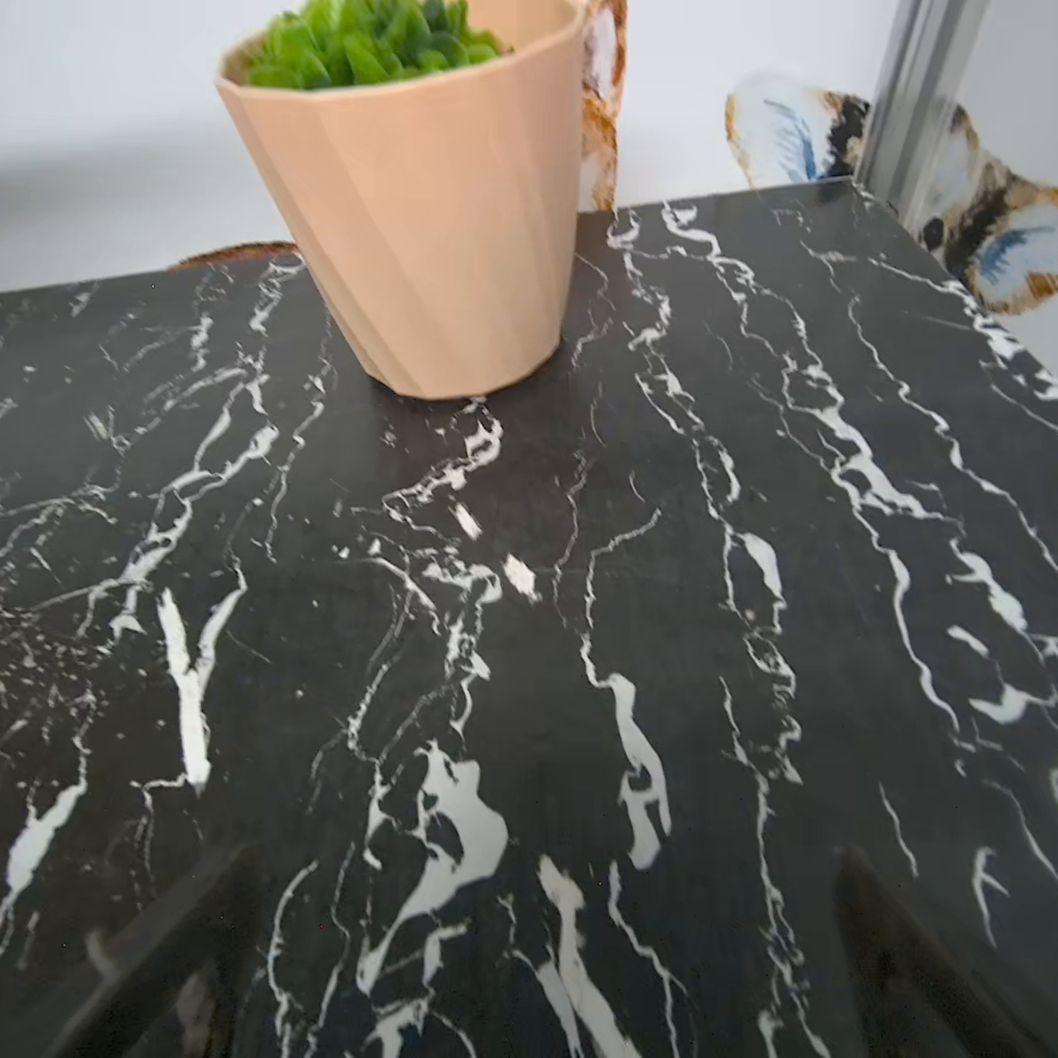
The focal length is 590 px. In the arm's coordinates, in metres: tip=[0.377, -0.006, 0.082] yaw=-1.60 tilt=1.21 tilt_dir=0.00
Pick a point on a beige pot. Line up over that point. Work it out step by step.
Beige pot: at (423, 178)
Where the gripper would land: (577, 958)
Error right in the image: about -0.039 m
Error up in the image: about 0.186 m
Image right, in the arm's axes = (cos(yaw), sin(yaw)) = (cos(-1.60), sin(-1.60)) = (-0.029, -1.000)
Image up, in the arm's axes = (-sin(yaw), cos(yaw)) = (1.000, -0.029)
Move = error right * image right + error up * image up = -0.039 * (-0.029, -1.000) + 0.186 * (1.000, -0.029) = (0.187, 0.034) m
Target = tip + move = (0.377, -0.006) + (0.187, 0.034) = (0.564, 0.028) m
Length of the move = sqrt(0.187^2 + 0.034^2) = 0.190 m
Lined up before the move (within 0.02 m)? 0.190 >= 0.02, so no
